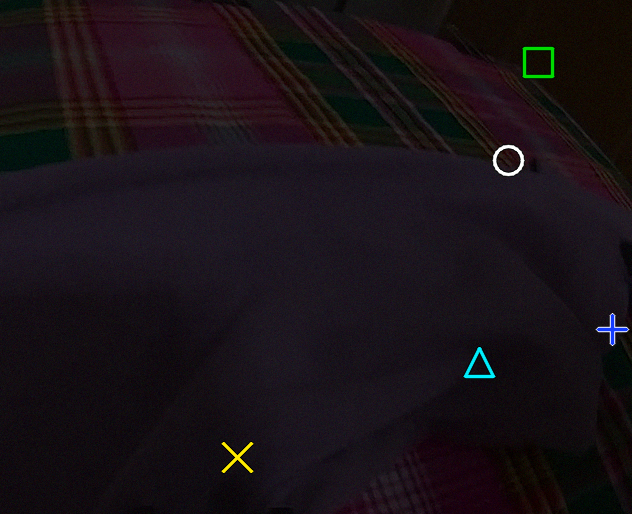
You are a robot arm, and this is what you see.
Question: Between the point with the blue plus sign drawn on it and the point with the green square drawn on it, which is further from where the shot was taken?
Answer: point with the green square drawn on it

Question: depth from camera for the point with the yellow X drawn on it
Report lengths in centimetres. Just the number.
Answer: 13.5

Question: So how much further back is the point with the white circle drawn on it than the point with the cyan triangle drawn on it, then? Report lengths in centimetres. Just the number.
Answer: 20.0

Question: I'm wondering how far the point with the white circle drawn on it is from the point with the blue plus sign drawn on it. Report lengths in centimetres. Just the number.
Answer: 17.5

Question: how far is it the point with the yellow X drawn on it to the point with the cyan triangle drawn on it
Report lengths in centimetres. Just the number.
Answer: 9.6

